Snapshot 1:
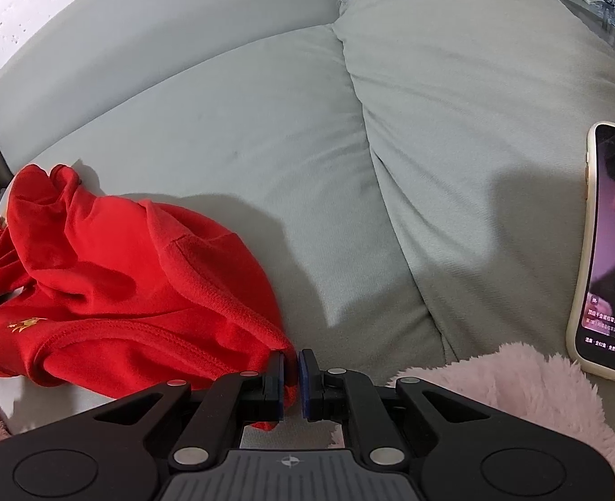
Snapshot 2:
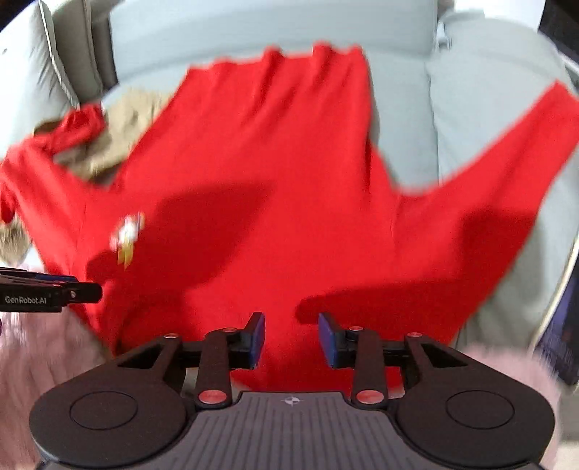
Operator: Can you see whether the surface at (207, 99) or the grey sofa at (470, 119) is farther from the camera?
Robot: That's the surface at (207, 99).
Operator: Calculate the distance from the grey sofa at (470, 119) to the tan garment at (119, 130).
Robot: Looks like 0.575 m.
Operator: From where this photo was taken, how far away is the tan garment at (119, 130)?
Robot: Around 0.387 m.
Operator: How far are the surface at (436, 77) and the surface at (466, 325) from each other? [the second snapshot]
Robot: They're about 0.403 m apart.
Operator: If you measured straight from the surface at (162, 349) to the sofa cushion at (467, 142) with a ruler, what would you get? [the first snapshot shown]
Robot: My estimate is 0.242 m.
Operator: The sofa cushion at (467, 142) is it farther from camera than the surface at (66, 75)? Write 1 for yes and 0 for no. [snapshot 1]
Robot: 0
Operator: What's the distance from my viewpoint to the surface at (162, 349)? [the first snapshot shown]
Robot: Close to 0.163 m.
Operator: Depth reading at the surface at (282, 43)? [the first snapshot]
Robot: Looks like 0.441 m.
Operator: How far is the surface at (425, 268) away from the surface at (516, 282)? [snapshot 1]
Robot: roughly 0.060 m
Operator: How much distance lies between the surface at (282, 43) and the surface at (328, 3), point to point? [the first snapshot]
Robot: It comes to 0.113 m.
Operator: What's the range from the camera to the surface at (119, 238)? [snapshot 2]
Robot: 0.257 m from the camera.
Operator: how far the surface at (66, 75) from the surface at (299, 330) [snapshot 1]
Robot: About 0.696 m apart.
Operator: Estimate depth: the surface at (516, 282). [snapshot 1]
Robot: I'd say 0.167 m.
